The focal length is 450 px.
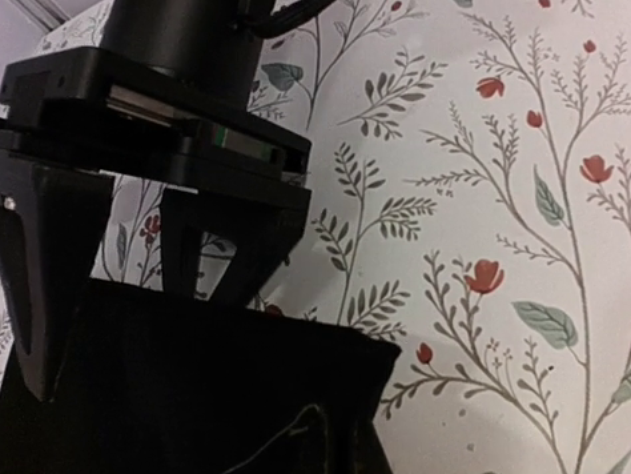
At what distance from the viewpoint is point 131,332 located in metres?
0.194

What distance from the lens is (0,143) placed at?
10.0 centimetres

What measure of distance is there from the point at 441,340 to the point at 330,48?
0.517 ft

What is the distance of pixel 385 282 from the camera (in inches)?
6.25

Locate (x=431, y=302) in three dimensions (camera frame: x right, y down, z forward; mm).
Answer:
(39, 22, 148)

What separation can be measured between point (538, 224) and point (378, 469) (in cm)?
10.4

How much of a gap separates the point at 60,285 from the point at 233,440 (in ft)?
0.293

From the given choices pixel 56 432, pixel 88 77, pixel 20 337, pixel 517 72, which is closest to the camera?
pixel 88 77

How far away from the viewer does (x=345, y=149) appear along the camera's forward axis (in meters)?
0.190

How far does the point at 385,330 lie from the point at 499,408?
4.7 centimetres

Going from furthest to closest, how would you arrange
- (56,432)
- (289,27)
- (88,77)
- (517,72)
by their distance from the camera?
(56,432) > (517,72) > (289,27) > (88,77)

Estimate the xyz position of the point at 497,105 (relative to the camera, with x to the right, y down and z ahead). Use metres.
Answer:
(0.072, -0.052, 0.166)

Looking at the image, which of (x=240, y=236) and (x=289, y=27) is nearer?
(x=289, y=27)

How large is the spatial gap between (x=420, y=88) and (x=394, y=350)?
0.364ft

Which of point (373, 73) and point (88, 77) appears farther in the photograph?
point (373, 73)

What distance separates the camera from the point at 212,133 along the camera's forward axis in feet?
0.400

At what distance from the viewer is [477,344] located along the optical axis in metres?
0.136

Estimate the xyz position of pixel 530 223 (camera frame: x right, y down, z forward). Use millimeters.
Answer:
(73, -4, 143)

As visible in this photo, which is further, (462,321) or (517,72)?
(517,72)

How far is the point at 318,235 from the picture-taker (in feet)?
0.588

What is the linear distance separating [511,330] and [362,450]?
0.076 m

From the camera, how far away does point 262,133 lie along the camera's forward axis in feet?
0.458

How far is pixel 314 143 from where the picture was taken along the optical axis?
0.655 ft
